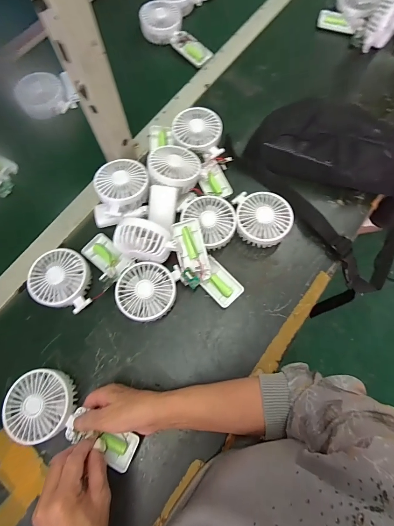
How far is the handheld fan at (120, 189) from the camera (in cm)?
49.0
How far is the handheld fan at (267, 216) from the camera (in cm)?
47.6
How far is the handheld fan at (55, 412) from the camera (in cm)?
38.5
